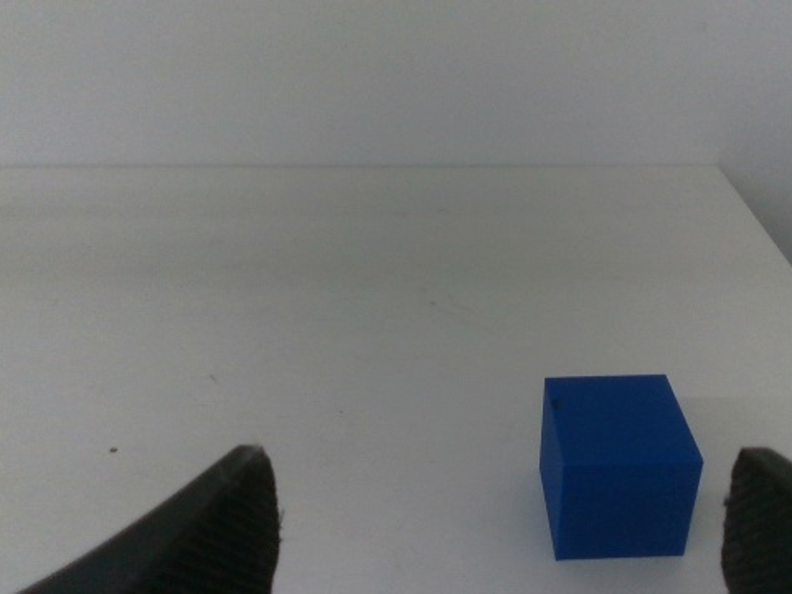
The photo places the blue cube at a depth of 0.256 metres.
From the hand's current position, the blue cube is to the right.
